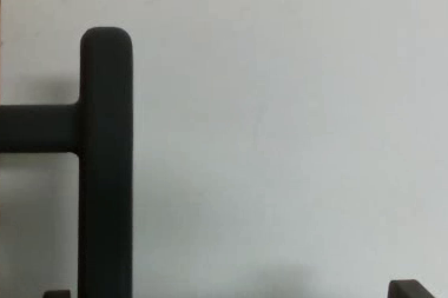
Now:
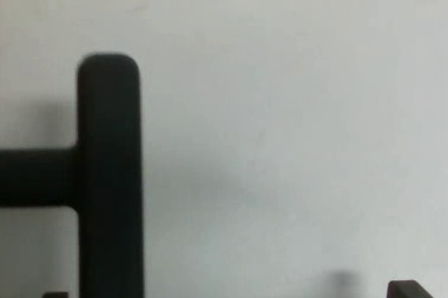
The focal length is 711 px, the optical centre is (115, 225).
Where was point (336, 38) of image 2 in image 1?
[328, 25]
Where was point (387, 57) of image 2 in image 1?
[371, 41]
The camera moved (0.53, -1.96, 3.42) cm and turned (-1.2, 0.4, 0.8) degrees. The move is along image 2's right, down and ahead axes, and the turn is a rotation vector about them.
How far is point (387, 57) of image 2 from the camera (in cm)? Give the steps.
In image 1: (371, 41)
Lens distortion: small
Without the rotation = (371, 41) rotated by (1.2, -0.4, -0.8) degrees = (364, 22)
Shift in y = 22 - 57 = -35 px
Pixels from centre = 22 - 225 = -203 px
Depth = (focal length · move down - pixels from centre · move ahead) / shift = (711 · (-1.96) - (-203) · 3.42) / (-35) = (-1393.56 - (-694.26)) / (-35) = -699.3 / (-35) = 20.0 cm
